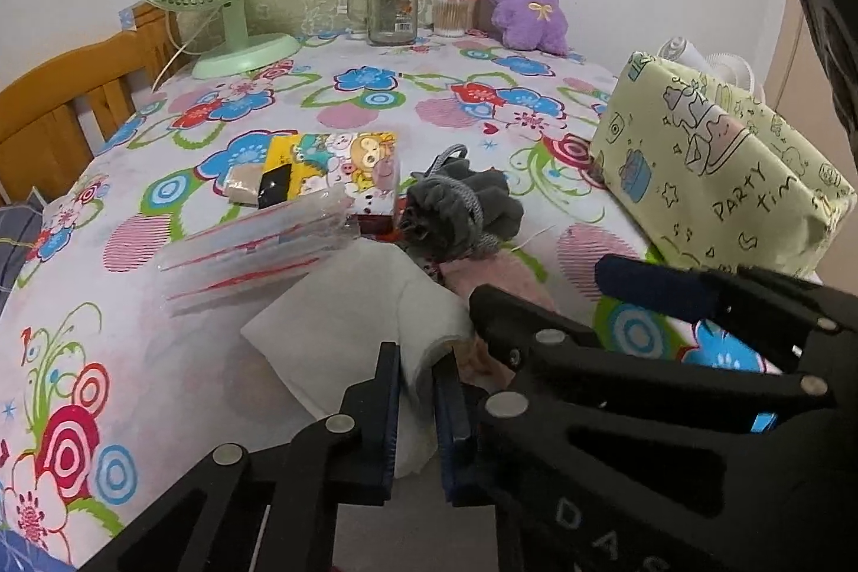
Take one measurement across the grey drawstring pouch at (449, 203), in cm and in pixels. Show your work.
True span ≈ 5.0 cm
Endpoints: (426, 171), (486, 256)
Span in the image = sqrt((486 - 426)^2 + (256 - 171)^2) = 104 px
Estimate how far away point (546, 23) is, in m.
0.46
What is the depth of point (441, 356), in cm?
10.1
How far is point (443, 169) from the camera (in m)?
0.18
